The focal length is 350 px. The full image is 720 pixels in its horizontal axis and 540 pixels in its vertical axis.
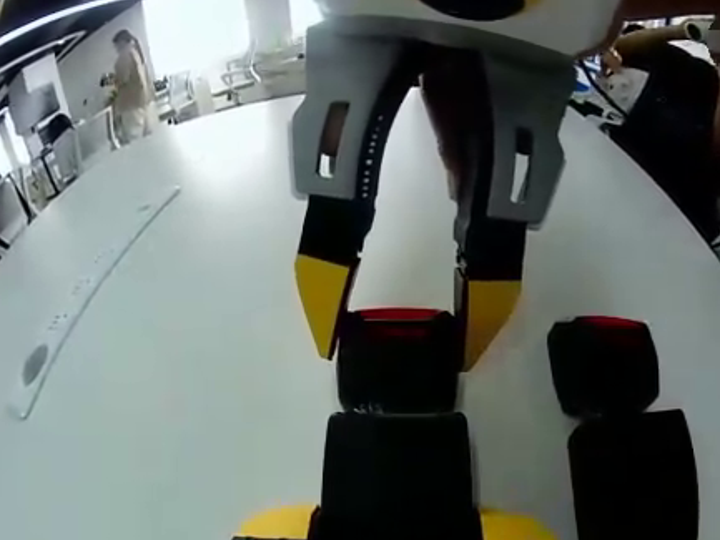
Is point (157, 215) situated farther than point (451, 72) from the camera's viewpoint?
Yes

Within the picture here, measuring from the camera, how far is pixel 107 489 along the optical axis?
0.114m

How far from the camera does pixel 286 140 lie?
17.06 inches

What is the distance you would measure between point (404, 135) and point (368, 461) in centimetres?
38.0

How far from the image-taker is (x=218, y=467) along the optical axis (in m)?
0.123

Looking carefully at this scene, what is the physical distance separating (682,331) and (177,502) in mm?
290

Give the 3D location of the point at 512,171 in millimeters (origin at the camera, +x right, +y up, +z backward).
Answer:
(54, 38, -116)

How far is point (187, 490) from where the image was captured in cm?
11.5

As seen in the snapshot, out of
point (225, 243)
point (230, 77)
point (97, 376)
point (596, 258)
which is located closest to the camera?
point (97, 376)

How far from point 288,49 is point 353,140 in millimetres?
3831

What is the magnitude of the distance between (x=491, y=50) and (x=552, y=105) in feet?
0.100

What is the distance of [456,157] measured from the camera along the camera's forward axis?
0.135 meters

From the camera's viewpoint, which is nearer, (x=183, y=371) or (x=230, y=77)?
(x=183, y=371)

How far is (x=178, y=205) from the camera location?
32.9 cm

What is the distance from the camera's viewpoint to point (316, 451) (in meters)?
0.127

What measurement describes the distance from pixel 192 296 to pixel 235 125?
466 mm

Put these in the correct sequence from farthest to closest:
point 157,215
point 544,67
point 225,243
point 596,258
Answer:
point 157,215, point 225,243, point 596,258, point 544,67

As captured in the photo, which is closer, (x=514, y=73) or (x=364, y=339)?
(x=514, y=73)

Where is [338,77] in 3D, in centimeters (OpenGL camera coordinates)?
(-0.8, 6.5, -10.5)

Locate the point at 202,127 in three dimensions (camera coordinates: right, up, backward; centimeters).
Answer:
(-31.8, 30.1, -62.1)

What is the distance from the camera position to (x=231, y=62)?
3.041 metres

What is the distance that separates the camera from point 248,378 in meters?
0.158

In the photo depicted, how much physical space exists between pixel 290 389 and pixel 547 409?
0.116m
